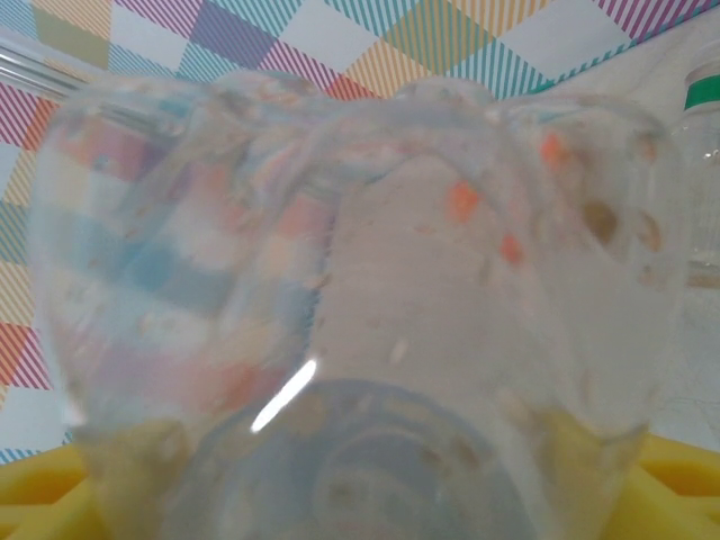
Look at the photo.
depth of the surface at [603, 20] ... 15.8 inches
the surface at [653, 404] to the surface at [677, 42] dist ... 11.6 inches
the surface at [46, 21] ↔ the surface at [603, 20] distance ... 25.9 inches
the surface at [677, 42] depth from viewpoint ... 14.4 inches
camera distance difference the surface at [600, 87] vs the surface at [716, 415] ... 5.5 inches
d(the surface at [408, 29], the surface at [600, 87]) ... 7.8 inches
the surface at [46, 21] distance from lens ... 22.5 inches
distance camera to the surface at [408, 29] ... 18.1 inches
